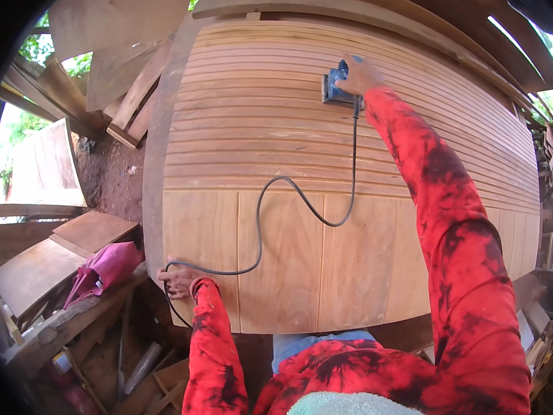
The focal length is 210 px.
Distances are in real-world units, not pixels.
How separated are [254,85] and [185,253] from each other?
0.49 meters

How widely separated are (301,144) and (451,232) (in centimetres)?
42.1

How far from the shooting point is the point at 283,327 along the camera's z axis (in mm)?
513

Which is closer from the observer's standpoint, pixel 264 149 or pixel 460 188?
pixel 460 188

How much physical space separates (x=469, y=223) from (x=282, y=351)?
614 mm

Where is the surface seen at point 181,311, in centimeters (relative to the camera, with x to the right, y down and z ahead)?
(-28.0, 29.0, 51.1)

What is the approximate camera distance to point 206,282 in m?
0.46

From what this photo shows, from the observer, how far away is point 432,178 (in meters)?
0.21

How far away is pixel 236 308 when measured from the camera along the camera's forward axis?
0.51 m

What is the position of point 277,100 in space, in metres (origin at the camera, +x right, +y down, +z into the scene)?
(-0.002, -0.293, 0.531)

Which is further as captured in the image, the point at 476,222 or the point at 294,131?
the point at 294,131

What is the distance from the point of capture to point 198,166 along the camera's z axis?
52.0 centimetres

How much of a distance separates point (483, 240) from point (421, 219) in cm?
10.2

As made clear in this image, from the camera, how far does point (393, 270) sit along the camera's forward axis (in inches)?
20.63

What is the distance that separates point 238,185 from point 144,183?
1.169 feet

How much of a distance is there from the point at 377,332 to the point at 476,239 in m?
1.69

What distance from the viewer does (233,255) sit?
0.51 meters

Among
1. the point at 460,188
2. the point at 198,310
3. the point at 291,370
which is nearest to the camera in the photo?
the point at 460,188

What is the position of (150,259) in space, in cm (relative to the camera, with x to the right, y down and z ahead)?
(-42.6, 16.4, 60.6)

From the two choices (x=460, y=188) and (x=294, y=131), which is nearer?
(x=460, y=188)

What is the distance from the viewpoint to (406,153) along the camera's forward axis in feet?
0.83

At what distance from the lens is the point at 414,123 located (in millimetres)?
234

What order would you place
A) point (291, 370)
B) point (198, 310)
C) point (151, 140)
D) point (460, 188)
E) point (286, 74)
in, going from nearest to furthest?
point (460, 188) < point (198, 310) < point (291, 370) < point (286, 74) < point (151, 140)
